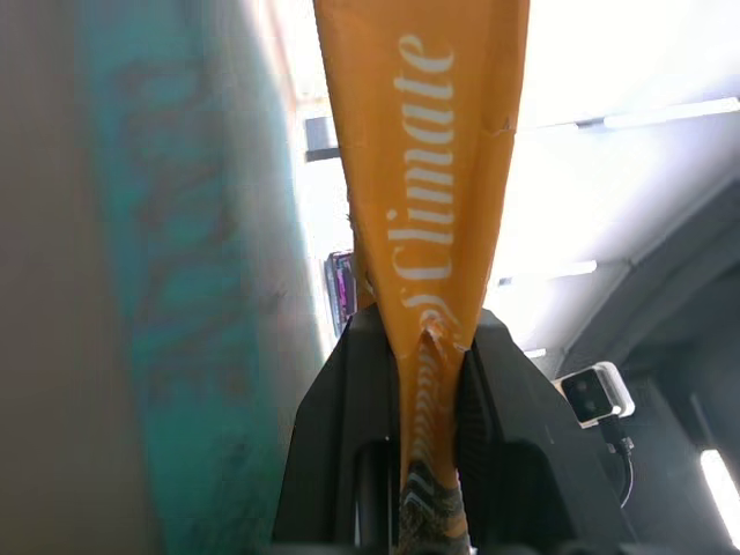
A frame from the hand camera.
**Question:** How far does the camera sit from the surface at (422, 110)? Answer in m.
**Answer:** 0.064 metres.

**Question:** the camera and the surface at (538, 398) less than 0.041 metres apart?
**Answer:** No.

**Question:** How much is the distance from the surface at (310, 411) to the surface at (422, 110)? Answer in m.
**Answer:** 0.045 metres.

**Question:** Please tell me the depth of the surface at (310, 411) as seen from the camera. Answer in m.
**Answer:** 0.065 metres.

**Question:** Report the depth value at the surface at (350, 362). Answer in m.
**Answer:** 0.070 metres.

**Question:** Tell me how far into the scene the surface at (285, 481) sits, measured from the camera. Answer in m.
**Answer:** 0.061 metres.

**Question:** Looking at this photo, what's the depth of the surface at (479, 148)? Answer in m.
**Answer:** 0.065 metres.

